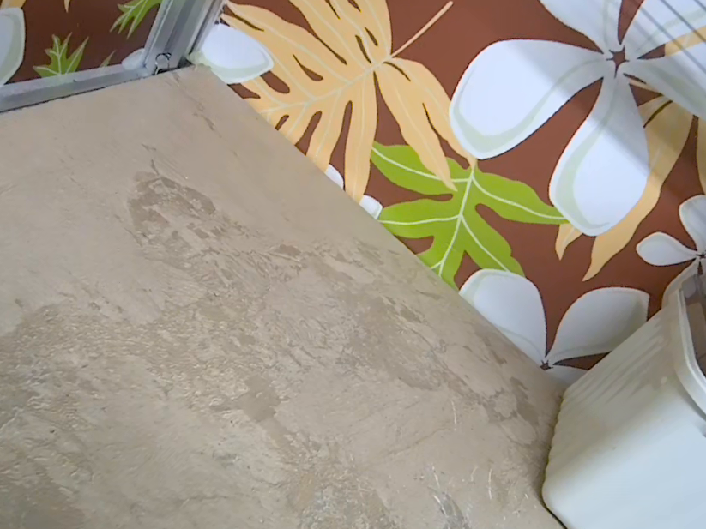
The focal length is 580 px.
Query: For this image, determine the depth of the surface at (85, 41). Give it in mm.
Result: 476 mm, roughly.
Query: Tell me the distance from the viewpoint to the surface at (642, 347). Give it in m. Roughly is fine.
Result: The camera is 0.45 m from the surface at (642, 347).
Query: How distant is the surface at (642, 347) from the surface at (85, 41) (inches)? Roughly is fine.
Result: Roughly 20 in in a straight line.
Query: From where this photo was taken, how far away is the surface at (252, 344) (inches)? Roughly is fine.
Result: It's about 13 in away.
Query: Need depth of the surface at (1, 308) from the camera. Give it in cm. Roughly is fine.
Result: Its depth is about 25 cm.
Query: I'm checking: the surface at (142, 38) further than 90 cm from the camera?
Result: no
